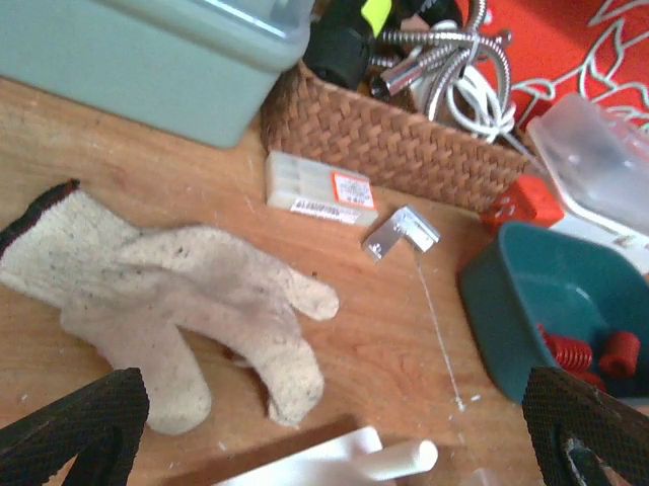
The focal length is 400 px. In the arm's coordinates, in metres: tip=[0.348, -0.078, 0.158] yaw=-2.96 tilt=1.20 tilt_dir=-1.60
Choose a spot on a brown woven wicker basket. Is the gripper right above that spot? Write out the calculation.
Brown woven wicker basket: pixel (322, 122)
Spot straight below the gripper: (199, 481)
Offset right in the image ≈ 0.028 m
Offset up in the image ≈ 0.243 m
Image right, in the arm's axes = (cos(yaw), sin(yaw)) = (cos(-2.96), sin(-2.96)) = (-0.984, -0.181)
Image up, in the arm's axes = (-sin(yaw), cos(yaw)) = (0.181, -0.984)
Move = offset right × image right + offset up × image up = 0.028 × (-0.984, -0.181) + 0.243 × (0.181, -0.984) = (0.016, -0.244) m
New position = tip + move = (0.348, -0.078) + (0.016, -0.244) = (0.364, -0.322) m
Length of the move = √(0.016² + (-0.244)²) = 0.245 m
Lined up (within 0.02 m)? 0.245 ≥ 0.02, so no
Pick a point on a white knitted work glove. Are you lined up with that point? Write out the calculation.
White knitted work glove: pixel (125, 284)
Spot straight below the gripper: (199, 481)
Offset right in the image ≈ -0.064 m
Offset up in the image ≈ 0.085 m
Image right, in the arm's axes = (cos(yaw), sin(yaw)) = (cos(-2.96), sin(-2.96)) = (-0.984, -0.181)
Image up, in the arm's axes = (-sin(yaw), cos(yaw)) = (0.181, -0.984)
Move = offset right × image right + offset up × image up = -0.064 × (-0.984, -0.181) + 0.085 × (0.181, -0.984) = (0.078, -0.072) m
New position = tip + move = (0.348, -0.078) + (0.078, -0.072) = (0.426, -0.150) m
Length of the move = √(0.078² + (-0.072)²) = 0.106 m
Lined up (within 0.02 m)? 0.106 ≥ 0.02, so no
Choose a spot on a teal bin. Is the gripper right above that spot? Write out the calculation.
Teal bin: pixel (537, 275)
Spot straight below the gripper: (199, 481)
Offset right in the image ≈ 0.319 m
Offset up in the image ≈ 0.224 m
Image right, in the arm's axes = (cos(yaw), sin(yaw)) = (cos(-2.96), sin(-2.96)) = (-0.984, -0.181)
Image up, in the arm's axes = (-sin(yaw), cos(yaw)) = (0.181, -0.984)
Move = offset right × image right + offset up × image up = 0.319 × (-0.984, -0.181) + 0.224 × (0.181, -0.984) = (-0.273, -0.278) m
New position = tip + move = (0.348, -0.078) + (-0.273, -0.278) = (0.075, -0.356) m
Length of the move = √((-0.273)² + (-0.278)²) = 0.390 m
Lined up (within 0.02 m)? 0.390 ≥ 0.02, so no
